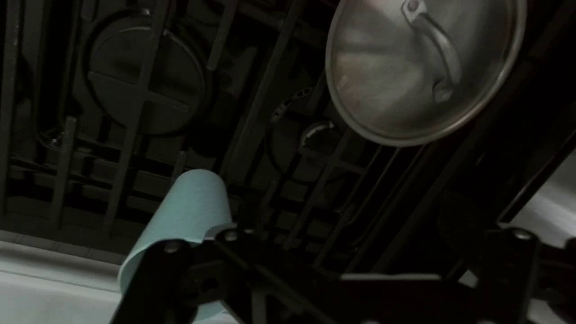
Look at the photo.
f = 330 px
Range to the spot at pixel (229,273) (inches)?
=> 4.5 inches
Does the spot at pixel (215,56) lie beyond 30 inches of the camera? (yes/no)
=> No
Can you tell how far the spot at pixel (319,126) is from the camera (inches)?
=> 14.7 inches
